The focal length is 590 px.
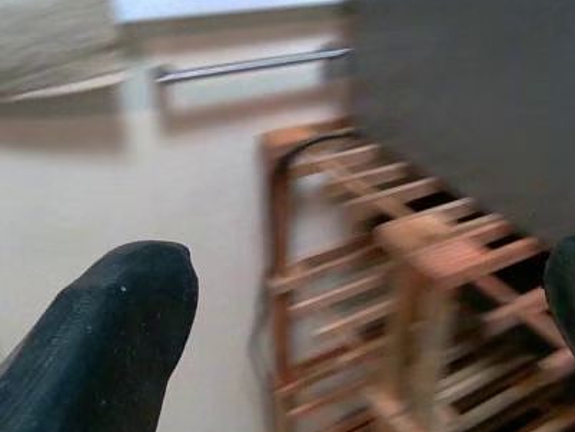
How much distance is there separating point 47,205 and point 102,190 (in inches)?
1.91

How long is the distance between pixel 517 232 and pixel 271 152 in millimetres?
266

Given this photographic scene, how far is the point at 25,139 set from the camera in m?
0.504

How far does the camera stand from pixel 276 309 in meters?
0.720

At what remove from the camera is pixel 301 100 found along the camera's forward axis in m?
0.627

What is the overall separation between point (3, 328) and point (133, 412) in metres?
0.571

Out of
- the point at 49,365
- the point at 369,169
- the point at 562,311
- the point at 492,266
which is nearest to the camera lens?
the point at 49,365

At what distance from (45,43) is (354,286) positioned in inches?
16.51

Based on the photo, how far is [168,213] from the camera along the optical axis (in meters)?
0.611

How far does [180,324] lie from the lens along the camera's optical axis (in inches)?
3.88

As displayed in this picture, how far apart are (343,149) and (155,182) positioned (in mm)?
193

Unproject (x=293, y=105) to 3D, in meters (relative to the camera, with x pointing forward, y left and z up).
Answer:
(0.625, -0.007, 0.120)

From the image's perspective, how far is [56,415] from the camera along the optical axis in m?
0.061

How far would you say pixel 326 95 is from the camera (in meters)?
0.640

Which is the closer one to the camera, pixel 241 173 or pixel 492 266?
pixel 492 266

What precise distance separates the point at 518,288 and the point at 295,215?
0.967ft

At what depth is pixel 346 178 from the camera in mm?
538

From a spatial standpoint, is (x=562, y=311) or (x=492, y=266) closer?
(x=562, y=311)

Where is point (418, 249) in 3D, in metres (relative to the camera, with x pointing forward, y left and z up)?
(0.439, -0.099, -0.025)

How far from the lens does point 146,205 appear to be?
0.593 meters

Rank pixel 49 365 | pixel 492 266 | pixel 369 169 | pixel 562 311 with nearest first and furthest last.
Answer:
pixel 49 365
pixel 562 311
pixel 492 266
pixel 369 169

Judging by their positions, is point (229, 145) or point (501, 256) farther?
point (229, 145)

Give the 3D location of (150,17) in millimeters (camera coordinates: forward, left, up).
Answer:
(496, 115, 168)
